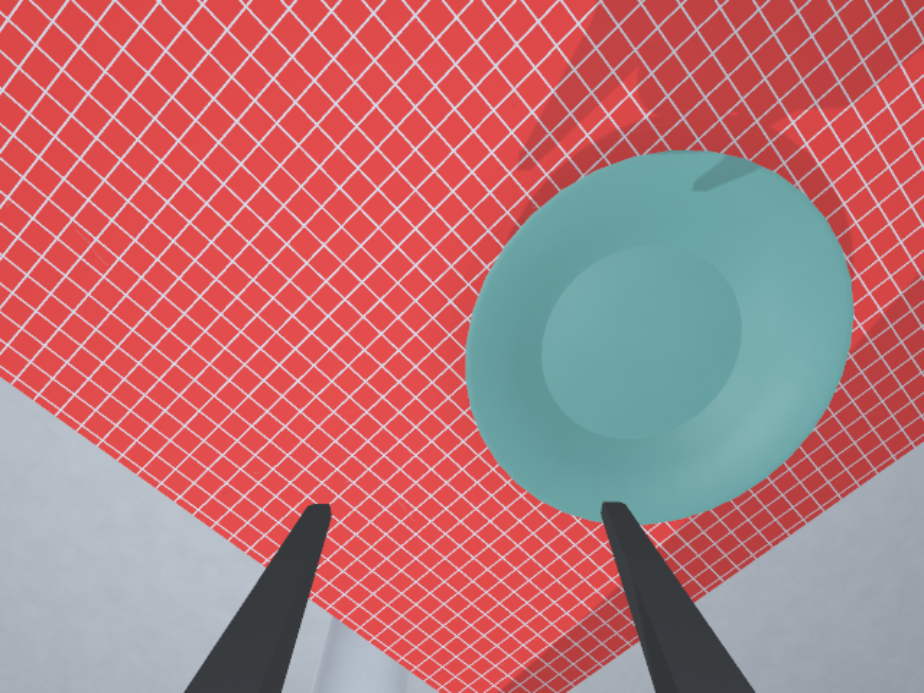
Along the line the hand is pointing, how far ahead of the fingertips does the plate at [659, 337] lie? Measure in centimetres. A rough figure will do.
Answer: about 11 centimetres
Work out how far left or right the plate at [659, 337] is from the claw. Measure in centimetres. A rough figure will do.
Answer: 9 centimetres to the right
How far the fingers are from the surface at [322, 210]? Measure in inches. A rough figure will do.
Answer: about 6 inches
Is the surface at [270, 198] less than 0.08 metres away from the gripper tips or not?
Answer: no
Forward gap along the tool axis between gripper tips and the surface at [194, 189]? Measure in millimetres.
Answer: about 121 millimetres
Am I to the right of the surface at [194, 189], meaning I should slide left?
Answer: yes
